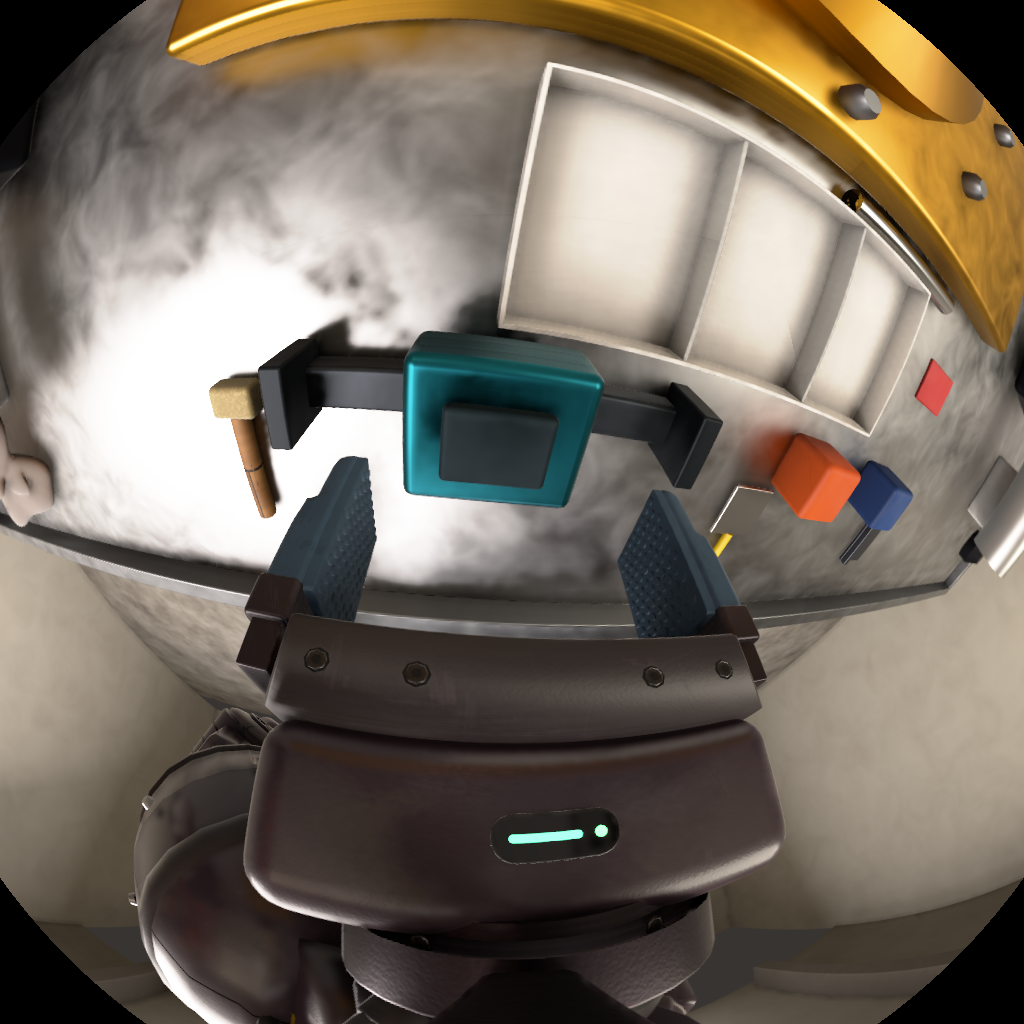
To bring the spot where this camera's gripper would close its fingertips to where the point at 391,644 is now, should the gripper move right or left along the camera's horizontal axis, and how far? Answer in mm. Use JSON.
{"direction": "left", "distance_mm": 20}

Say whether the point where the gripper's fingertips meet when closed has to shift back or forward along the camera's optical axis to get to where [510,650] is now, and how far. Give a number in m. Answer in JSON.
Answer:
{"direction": "back", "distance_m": 0.067}

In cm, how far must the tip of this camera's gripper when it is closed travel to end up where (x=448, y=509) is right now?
17.1

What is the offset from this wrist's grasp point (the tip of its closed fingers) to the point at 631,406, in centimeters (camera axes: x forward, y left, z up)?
(8.8, -7.5, 6.6)

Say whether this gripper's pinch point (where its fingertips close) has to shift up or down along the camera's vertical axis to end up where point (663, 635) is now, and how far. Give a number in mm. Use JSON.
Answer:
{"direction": "down", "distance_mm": 36}

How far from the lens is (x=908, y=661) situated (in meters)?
1.730

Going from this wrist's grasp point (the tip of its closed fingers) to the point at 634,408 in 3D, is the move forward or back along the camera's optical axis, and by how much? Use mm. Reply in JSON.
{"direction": "forward", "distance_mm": 89}

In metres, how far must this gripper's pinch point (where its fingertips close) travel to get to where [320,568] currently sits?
0.069

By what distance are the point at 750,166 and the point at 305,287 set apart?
0.914 feet

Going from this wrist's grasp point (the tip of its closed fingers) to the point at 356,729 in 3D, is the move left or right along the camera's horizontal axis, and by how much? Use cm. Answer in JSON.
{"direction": "left", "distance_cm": 2.4}

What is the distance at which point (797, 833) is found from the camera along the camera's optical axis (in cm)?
215.9

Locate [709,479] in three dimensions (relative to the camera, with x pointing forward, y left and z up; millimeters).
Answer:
(288, -165, 27)

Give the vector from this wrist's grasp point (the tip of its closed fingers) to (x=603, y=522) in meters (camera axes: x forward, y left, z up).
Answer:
(0.182, -0.078, -0.008)

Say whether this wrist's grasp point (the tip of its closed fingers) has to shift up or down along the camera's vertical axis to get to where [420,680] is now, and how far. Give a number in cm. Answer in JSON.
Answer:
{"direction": "down", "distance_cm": 2.7}

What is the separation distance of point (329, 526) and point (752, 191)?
278 millimetres

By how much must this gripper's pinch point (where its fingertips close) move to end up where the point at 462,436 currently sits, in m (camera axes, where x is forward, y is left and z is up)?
(0.033, 0.021, 0.034)

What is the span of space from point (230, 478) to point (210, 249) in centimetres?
18.6

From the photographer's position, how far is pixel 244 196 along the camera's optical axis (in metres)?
0.127

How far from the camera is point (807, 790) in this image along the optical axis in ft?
7.616

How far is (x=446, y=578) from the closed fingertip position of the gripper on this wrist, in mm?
237
